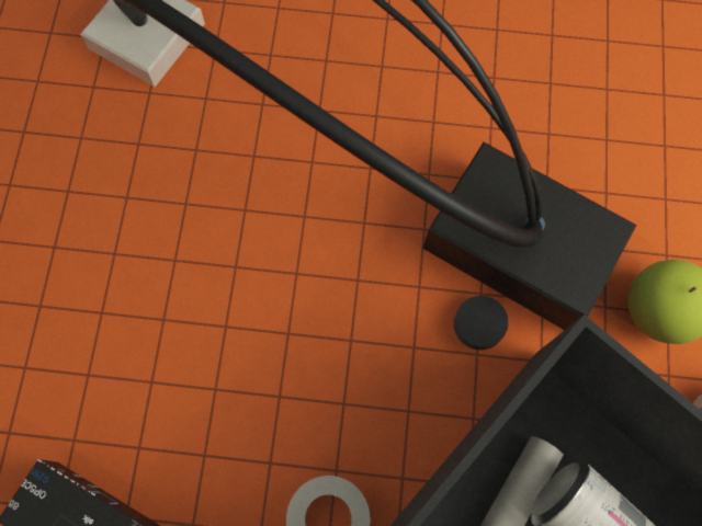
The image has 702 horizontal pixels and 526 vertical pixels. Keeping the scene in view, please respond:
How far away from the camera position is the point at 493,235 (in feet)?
1.58

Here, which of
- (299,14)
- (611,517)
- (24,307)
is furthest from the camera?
(299,14)

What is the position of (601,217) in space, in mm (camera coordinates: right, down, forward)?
(183, -33, 552)

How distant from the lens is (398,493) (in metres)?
0.54

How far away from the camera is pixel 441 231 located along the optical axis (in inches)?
21.55

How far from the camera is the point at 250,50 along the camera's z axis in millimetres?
646

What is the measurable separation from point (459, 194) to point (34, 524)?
1.202 ft

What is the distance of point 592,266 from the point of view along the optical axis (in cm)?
54.0

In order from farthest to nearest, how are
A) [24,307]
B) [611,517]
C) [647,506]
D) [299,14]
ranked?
[299,14] → [24,307] → [647,506] → [611,517]

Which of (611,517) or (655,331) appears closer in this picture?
(611,517)

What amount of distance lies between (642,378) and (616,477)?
12.3 centimetres

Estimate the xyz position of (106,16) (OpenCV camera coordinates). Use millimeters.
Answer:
(-202, -204, 626)

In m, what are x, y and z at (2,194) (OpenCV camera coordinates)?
(-0.278, -0.055, 0.604)

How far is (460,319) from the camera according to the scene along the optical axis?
0.56 meters

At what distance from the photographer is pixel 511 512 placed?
507mm

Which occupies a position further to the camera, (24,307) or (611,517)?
(24,307)

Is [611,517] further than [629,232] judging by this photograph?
No

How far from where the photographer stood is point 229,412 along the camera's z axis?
1.816ft

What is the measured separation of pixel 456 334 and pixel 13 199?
1.199 ft

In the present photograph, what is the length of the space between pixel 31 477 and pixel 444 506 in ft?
0.92

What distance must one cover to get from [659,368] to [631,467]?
0.08 meters

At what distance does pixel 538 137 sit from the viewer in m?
0.62

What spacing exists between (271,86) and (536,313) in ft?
0.89
